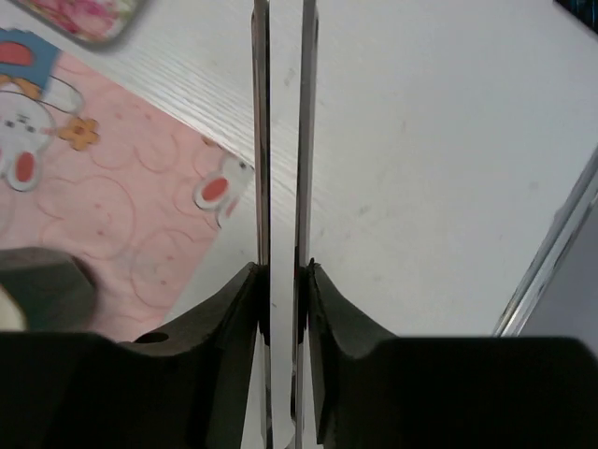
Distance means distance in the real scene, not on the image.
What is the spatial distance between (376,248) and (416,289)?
0.175 ft

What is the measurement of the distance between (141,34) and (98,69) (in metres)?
0.043

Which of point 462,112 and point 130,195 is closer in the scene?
point 130,195

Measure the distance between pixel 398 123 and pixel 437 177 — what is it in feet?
0.192

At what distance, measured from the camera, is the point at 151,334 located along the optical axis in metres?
0.079

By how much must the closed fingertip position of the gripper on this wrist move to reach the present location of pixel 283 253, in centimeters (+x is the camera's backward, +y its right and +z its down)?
(-15.6, -0.7, 0.3)

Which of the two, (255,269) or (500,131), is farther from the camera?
(500,131)

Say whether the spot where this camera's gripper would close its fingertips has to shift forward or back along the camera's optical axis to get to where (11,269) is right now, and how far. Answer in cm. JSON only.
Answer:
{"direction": "forward", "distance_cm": 4.2}

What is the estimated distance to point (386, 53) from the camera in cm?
30.9

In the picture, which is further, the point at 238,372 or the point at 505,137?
the point at 505,137

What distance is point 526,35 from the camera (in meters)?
0.326

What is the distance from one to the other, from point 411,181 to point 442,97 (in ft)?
0.258

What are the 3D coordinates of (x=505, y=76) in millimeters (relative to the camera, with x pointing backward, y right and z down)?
(-326, 185, -138)

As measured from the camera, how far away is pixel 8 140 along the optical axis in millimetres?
269

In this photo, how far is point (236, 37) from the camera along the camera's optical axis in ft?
0.953

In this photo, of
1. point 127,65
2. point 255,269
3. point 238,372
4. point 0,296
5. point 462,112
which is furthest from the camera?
point 462,112

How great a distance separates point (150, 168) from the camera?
0.938 ft

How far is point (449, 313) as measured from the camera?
0.331m

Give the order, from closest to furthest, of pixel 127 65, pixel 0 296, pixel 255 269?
1. pixel 255 269
2. pixel 0 296
3. pixel 127 65

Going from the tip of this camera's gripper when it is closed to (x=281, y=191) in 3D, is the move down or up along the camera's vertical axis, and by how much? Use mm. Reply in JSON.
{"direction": "up", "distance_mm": 48}

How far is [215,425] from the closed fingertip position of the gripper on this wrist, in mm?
78

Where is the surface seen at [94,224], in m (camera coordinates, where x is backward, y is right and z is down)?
(-0.281, -0.158, -0.004)

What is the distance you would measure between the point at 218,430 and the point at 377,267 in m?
0.254

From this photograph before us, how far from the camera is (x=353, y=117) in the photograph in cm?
30.8

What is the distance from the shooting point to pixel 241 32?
0.291 m

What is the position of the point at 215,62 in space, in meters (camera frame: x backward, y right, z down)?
(-0.289, -0.067, -0.133)

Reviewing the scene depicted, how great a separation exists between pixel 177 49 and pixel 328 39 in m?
0.122
